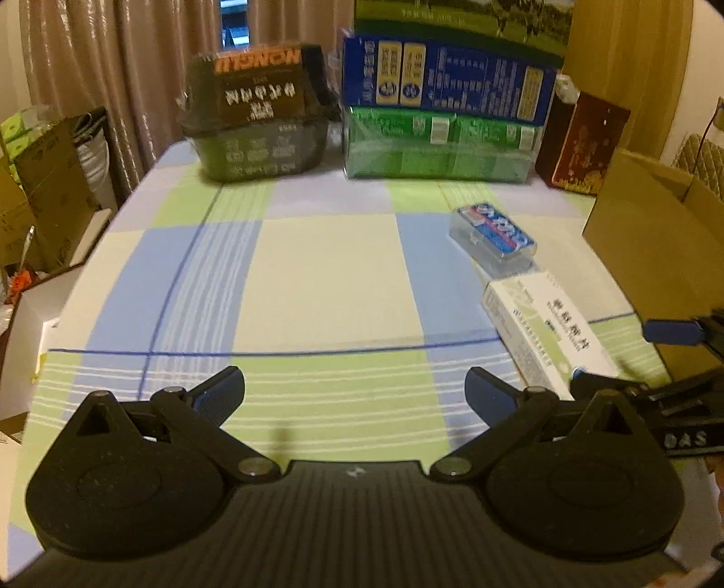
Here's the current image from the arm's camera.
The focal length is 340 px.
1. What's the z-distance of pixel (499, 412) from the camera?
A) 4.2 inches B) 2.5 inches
A
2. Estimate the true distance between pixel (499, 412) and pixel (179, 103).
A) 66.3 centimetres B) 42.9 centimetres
B
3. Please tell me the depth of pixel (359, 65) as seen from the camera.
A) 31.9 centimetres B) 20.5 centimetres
A
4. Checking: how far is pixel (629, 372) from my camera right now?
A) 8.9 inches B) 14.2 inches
A
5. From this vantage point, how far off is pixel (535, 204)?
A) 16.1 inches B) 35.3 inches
A
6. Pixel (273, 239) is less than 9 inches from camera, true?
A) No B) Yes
A
